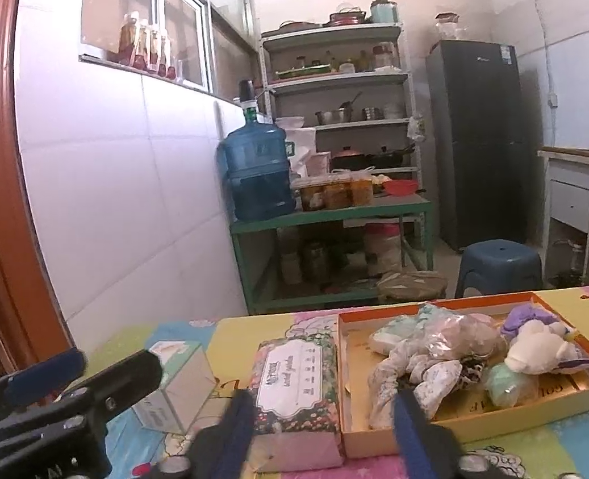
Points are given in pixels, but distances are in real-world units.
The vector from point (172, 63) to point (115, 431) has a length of 105.6 cm.
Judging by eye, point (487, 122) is 199.4 cm from the camera.
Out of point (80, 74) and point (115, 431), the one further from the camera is point (80, 74).
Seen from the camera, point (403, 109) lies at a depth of 249.3 cm.
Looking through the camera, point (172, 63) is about 99.2 cm away.
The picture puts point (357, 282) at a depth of 170.4 cm.
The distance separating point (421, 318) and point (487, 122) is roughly 216.4 cm.
